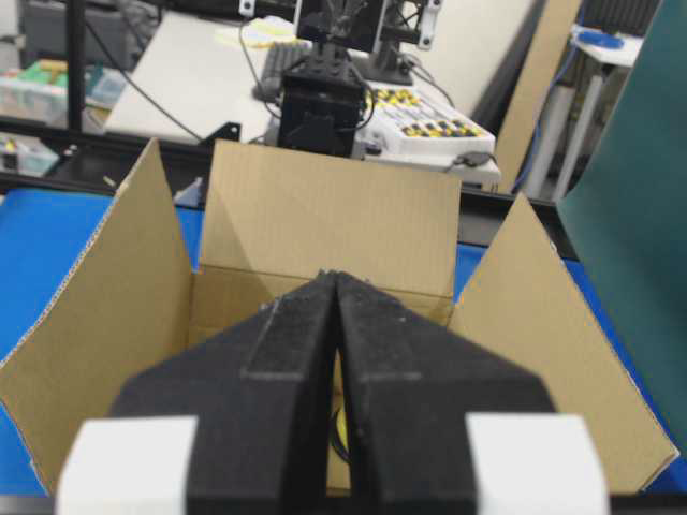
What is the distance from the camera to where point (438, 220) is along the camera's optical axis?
466 mm

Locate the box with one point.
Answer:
(334, 215)

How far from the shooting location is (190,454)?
0.079 meters

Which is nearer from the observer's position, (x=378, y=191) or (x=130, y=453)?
(x=130, y=453)

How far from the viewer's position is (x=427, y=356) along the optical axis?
10.4 centimetres

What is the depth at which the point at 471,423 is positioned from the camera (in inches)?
3.27

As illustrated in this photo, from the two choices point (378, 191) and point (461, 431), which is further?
point (378, 191)

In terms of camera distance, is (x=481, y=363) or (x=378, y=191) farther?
(x=378, y=191)

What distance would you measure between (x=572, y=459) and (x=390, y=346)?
1.45 inches

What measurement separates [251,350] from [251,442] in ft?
0.086

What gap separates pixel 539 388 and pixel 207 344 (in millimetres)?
51

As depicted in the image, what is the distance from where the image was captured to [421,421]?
85mm

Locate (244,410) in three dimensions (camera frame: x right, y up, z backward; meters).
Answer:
(-0.012, -0.018, -0.088)

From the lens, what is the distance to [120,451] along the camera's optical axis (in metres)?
0.079

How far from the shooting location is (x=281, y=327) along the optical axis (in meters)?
0.119

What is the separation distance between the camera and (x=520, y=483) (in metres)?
0.077

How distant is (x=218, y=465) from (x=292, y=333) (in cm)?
4.0

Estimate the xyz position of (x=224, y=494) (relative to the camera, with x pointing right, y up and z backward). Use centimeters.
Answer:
(-1.3, -2.5, -7.7)
